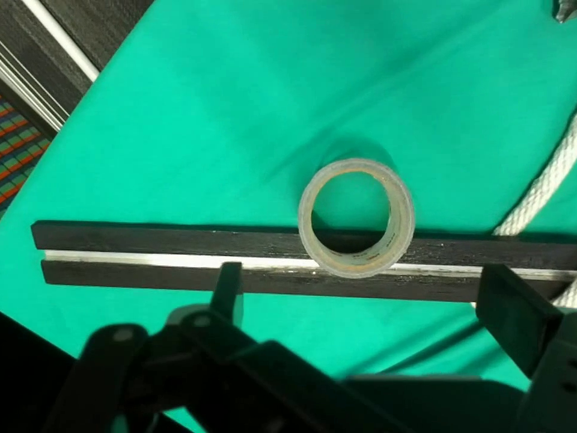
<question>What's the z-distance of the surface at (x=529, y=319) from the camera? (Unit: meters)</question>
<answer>The camera is 0.129 m from the surface at (x=529, y=319).</answer>
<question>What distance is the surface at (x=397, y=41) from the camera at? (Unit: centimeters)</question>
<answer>Somewhere near 35.6 cm.</answer>
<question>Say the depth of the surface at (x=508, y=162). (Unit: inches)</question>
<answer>About 15.6 in from the camera.</answer>
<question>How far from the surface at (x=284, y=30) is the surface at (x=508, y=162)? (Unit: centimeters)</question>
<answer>Roughly 22.6 cm in a straight line.</answer>
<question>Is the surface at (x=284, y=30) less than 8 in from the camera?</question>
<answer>Nope</answer>
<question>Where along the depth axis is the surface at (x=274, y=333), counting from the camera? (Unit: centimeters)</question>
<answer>Approximately 48.4 cm.</answer>
